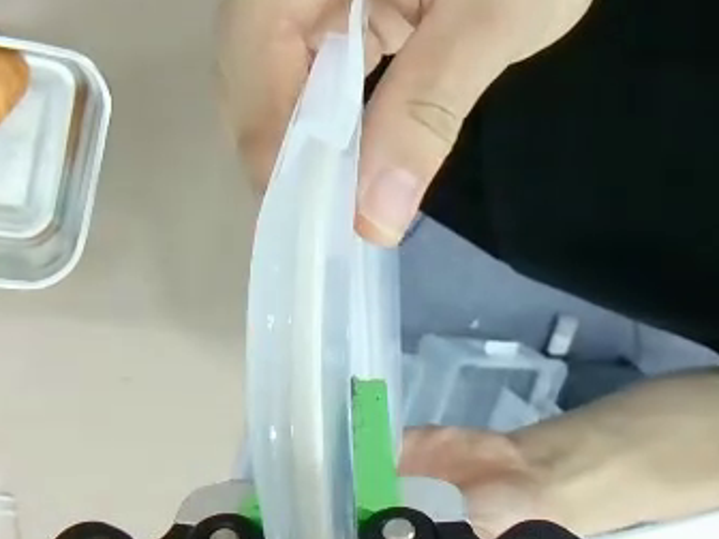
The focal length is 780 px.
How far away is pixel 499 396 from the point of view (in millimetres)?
1966

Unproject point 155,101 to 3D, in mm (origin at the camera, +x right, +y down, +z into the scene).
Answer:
(-120, -98, 440)

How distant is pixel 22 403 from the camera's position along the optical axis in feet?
1.540

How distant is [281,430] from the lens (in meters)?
0.109

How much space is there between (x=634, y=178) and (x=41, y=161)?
1.127 feet

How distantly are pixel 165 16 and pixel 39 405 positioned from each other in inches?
10.20

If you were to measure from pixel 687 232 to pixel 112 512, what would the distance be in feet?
1.416

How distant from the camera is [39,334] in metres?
0.458

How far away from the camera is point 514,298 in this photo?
1.901 metres

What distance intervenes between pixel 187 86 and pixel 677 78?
0.283 meters

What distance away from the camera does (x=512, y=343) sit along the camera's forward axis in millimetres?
1858

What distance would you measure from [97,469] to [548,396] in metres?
1.601

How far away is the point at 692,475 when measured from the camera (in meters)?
0.385

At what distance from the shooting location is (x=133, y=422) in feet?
1.686

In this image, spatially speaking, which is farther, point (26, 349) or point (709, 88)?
point (26, 349)

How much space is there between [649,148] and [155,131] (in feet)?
0.946

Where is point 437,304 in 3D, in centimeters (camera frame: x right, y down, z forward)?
(18.0, 8.1, 179.6)

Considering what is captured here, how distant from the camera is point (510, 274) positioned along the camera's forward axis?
6.132 feet

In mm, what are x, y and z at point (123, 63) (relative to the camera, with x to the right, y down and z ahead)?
(-135, -118, 423)
